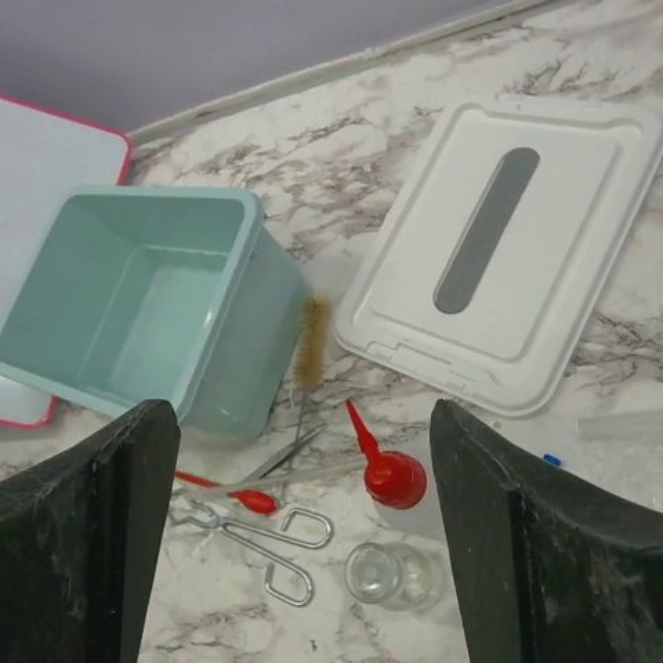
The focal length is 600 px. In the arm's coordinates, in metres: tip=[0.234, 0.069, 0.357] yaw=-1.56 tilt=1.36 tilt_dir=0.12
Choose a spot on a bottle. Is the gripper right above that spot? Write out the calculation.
Bottle: pixel (398, 473)
Going straight down, the gripper lands at: (554, 552)
Error right in the picture ≈ -0.057 m
Error up in the picture ≈ 0.035 m
Picture right, in the arm's axes = (cos(yaw), sin(yaw)) = (cos(-1.56), sin(-1.56)) = (0.011, -1.000)
Picture up, in the arm's axes = (-sin(yaw), cos(yaw)) = (1.000, 0.011)
Move = error right × picture right + error up × picture up = -0.057 × (0.011, -1.000) + 0.035 × (1.000, 0.011) = (0.034, 0.057) m
Target = tip + move = (0.234, 0.069) + (0.034, 0.057) = (0.268, 0.126) m
Distance to move = √(0.034² + 0.057²) = 0.066 m
Lined up (within 0.02 m)? 0.066 ≥ 0.02, so no
